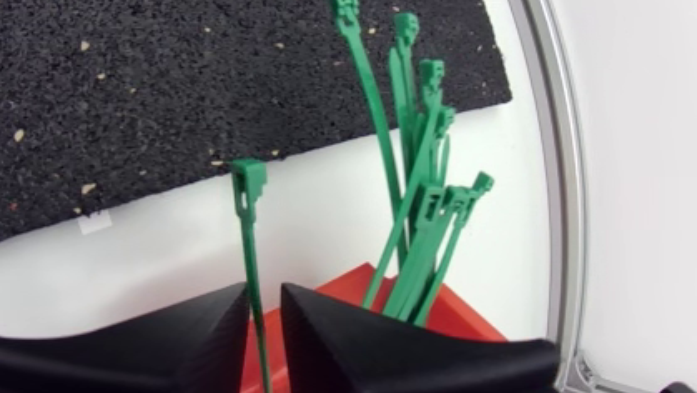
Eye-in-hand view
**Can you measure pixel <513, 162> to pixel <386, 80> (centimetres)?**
17.4 centimetres

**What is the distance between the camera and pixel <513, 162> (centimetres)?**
32.3 centimetres

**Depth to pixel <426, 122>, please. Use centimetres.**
11.6 centimetres

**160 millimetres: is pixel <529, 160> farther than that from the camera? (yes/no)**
yes

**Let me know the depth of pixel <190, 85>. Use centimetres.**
14.8 centimetres

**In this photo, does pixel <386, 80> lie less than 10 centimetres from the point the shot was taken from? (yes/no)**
no

